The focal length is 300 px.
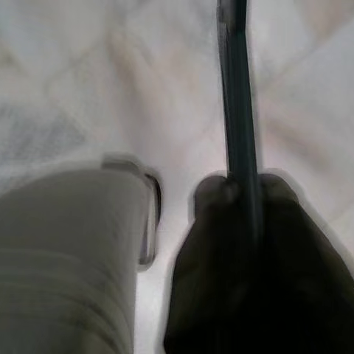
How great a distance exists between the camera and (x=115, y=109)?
0.61 m

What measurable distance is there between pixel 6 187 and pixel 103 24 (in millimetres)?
382

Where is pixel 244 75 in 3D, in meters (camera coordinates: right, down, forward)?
(0.020, -0.030, 0.086)

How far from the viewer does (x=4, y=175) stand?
619 millimetres

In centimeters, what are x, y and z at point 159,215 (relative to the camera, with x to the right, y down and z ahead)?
(-3.5, 8.0, 62.4)

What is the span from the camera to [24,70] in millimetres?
606

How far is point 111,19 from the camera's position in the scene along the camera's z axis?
1.981 feet

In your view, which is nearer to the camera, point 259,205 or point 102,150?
point 259,205

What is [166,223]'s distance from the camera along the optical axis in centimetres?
62.4

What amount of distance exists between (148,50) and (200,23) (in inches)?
4.77

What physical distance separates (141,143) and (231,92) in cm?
53.6

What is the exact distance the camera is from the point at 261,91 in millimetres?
609

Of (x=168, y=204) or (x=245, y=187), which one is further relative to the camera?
(x=168, y=204)

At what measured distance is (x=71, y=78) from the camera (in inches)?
23.91

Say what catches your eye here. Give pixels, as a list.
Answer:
- thin dark hanger (234, 88)

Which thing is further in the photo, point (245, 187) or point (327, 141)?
point (327, 141)

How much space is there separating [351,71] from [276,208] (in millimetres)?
682

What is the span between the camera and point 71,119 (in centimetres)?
61.1
